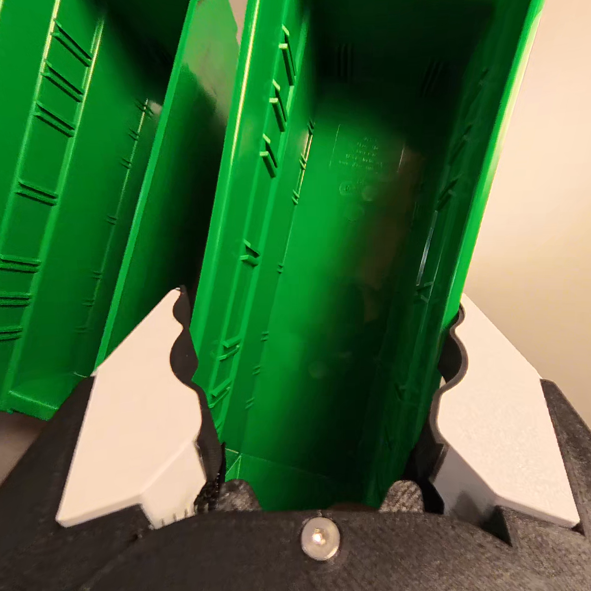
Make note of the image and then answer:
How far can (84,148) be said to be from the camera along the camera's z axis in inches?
9.50

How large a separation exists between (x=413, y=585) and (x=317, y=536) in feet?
0.05

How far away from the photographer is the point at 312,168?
0.692 ft

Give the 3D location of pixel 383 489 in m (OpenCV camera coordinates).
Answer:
(0.040, 0.087, 0.138)

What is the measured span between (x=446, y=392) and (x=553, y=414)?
24mm

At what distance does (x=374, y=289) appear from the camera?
0.20 meters

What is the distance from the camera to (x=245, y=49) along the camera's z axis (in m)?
0.13

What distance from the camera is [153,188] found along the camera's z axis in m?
0.17

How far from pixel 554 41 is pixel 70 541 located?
36.4 centimetres

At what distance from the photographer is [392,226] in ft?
0.66

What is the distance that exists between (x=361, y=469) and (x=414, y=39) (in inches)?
9.39

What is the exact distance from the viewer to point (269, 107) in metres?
0.15

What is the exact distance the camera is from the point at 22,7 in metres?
0.20

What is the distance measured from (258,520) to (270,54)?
0.536 feet

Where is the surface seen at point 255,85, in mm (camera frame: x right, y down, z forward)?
(-14, -81, 135)

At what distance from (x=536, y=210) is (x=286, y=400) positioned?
22.6cm

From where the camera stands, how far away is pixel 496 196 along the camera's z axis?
0.24 m

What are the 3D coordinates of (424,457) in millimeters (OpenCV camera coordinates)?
(31, 38, 72)
